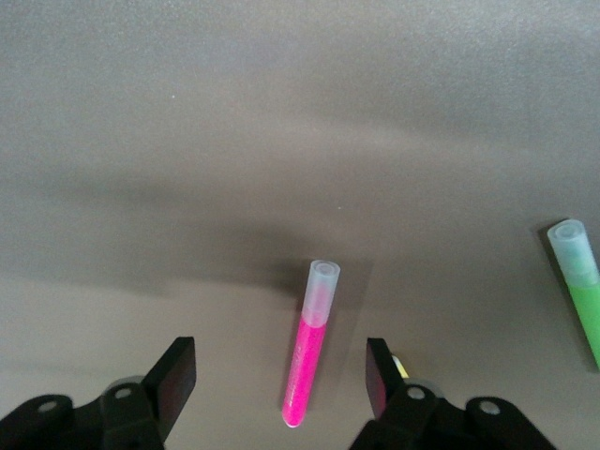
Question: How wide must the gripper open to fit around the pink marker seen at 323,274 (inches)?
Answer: Roughly 0.6 in.

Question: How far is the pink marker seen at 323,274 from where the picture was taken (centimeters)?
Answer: Approximately 18.7 cm.

